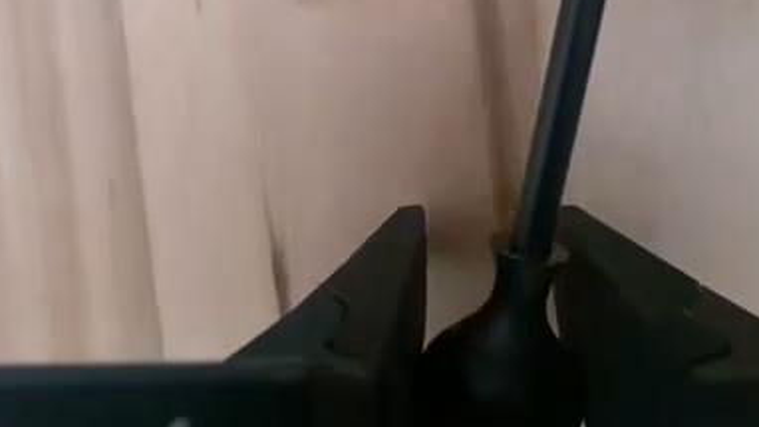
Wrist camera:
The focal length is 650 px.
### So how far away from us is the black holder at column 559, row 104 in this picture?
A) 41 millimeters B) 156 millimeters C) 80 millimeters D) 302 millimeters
C

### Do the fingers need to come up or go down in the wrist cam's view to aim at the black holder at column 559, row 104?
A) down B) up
B

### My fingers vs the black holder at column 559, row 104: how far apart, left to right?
Right 6 millimeters.

